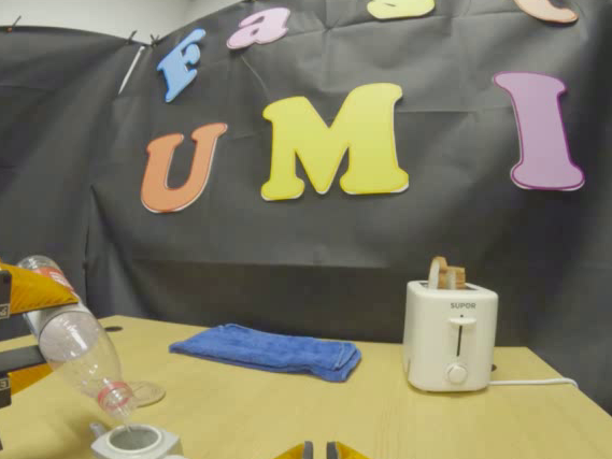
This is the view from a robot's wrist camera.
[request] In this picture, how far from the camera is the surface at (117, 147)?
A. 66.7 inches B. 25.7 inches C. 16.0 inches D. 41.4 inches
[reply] D. 41.4 inches
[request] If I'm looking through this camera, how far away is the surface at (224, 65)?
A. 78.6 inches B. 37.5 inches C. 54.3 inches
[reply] B. 37.5 inches
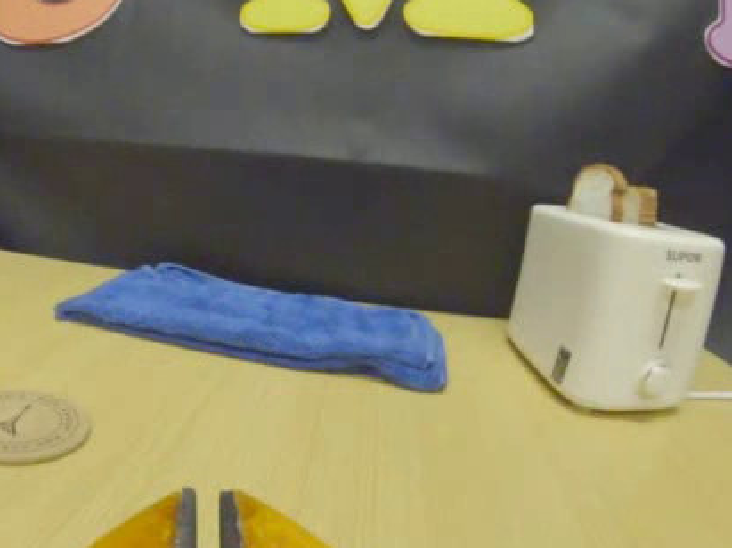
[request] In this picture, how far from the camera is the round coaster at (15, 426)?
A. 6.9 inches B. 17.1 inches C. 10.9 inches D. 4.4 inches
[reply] C. 10.9 inches
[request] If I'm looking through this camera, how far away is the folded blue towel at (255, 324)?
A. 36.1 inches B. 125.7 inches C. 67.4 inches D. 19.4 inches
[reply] D. 19.4 inches
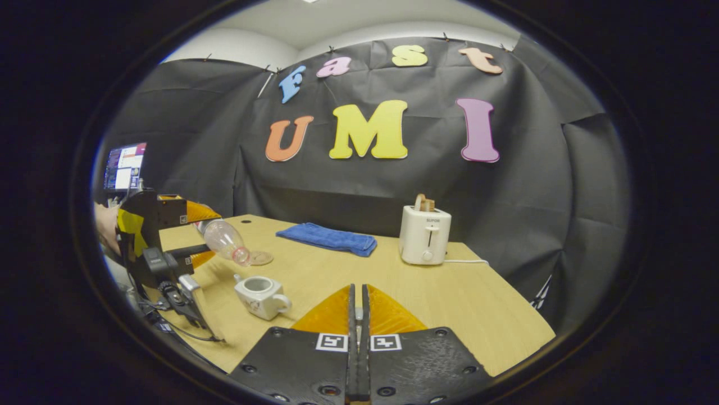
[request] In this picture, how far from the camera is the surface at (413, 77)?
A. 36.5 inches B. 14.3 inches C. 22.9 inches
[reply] C. 22.9 inches
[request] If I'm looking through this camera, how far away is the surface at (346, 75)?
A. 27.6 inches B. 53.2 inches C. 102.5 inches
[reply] A. 27.6 inches
